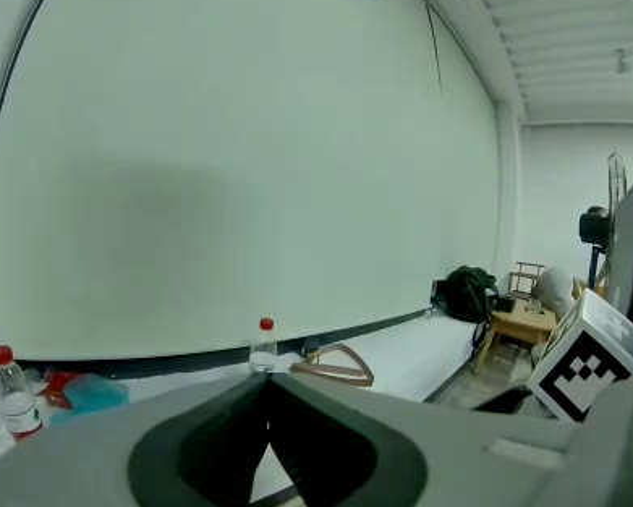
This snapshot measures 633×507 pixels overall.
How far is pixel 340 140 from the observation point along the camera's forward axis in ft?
2.461

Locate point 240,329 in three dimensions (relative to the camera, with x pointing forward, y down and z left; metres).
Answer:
(0.597, 0.201, 0.193)

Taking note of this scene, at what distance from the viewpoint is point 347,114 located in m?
0.759

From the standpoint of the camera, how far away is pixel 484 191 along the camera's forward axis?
1.950 m

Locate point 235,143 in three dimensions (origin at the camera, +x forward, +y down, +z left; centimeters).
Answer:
(52.7, -26.4, 18.3)

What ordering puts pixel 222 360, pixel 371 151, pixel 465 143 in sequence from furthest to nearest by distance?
pixel 465 143
pixel 371 151
pixel 222 360

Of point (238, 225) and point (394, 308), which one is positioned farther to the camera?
point (394, 308)

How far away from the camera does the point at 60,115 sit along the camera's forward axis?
270 millimetres

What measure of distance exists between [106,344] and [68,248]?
220 millimetres

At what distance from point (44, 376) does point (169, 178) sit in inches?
21.76

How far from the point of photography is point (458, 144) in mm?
1459

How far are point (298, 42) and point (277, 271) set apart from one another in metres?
0.686

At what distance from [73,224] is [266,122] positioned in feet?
1.659

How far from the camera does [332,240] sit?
775 mm

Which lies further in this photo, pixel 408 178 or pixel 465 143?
pixel 465 143

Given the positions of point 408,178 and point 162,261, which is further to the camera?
point 408,178

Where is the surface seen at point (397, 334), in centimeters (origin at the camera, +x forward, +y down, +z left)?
(119.7, 39.8, -41.1)

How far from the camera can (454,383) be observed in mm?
1472

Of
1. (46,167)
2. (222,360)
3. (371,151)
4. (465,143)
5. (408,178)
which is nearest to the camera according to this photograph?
(46,167)

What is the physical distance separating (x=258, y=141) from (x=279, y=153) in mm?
66

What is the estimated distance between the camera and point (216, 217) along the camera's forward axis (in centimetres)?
51.9

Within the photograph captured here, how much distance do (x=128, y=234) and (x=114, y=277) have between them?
0.319 ft

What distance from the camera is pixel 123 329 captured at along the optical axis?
1.325ft
